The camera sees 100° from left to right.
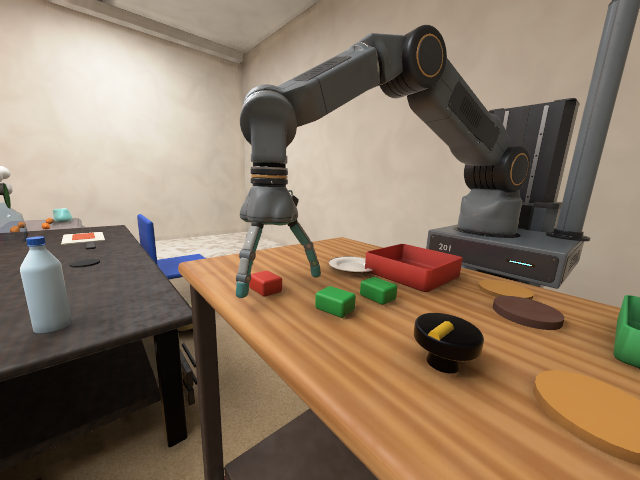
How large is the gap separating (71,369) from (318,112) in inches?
56.63

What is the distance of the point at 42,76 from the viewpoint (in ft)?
10.090

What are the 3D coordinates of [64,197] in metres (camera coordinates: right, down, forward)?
(-3.242, -0.539, 3.386)

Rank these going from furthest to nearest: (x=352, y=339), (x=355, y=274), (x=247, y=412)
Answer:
(x=247, y=412) → (x=355, y=274) → (x=352, y=339)

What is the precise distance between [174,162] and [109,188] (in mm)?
927

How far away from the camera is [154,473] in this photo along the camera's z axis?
0.919 meters

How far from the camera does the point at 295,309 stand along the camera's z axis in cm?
40.8

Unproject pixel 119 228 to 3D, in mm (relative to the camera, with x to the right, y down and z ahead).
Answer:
(-1713, -98, 2280)

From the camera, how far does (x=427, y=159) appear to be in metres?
2.294

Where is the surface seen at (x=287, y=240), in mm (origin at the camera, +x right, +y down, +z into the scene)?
(-497, 8, 4083)

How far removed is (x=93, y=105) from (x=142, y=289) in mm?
3685

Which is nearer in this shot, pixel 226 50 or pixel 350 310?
pixel 350 310

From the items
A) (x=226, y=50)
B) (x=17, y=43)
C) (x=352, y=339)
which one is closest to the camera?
(x=352, y=339)

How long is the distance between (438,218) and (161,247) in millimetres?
3617

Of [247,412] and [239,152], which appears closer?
[247,412]

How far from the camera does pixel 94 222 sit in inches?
142.71

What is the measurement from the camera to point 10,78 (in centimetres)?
292.8

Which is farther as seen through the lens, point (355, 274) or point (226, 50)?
point (226, 50)

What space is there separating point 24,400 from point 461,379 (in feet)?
4.725

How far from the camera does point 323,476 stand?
28.15 inches

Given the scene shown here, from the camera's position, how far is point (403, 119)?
2.418 metres

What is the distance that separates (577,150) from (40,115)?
15.692ft

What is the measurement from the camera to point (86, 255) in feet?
4.987
